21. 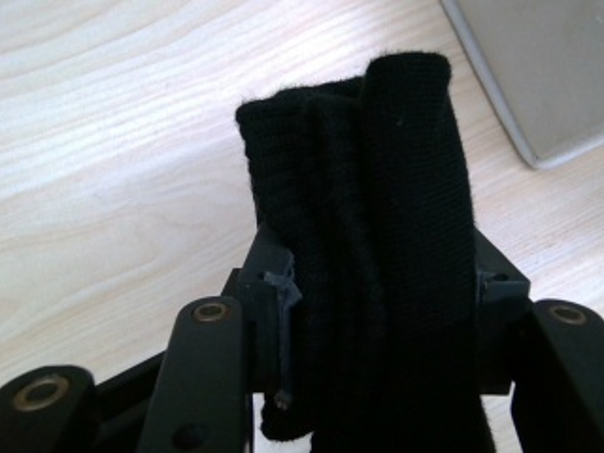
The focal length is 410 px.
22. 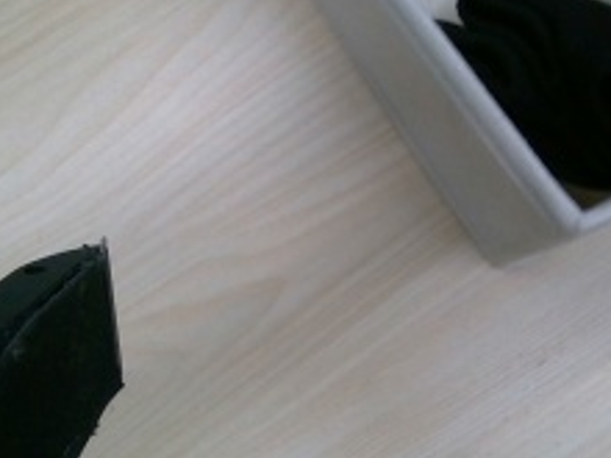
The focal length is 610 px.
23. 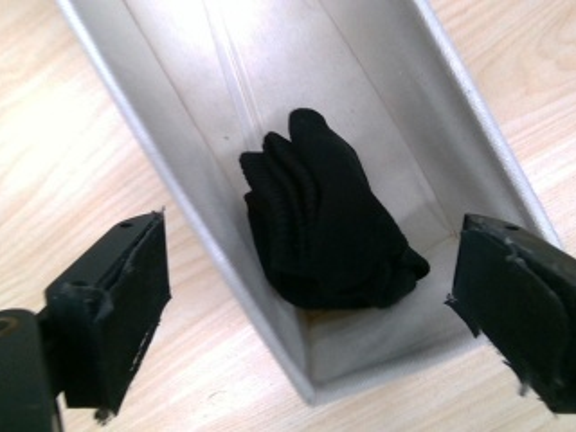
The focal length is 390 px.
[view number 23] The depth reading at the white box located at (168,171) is 133 mm.
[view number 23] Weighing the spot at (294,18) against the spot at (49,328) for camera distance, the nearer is the spot at (49,328).
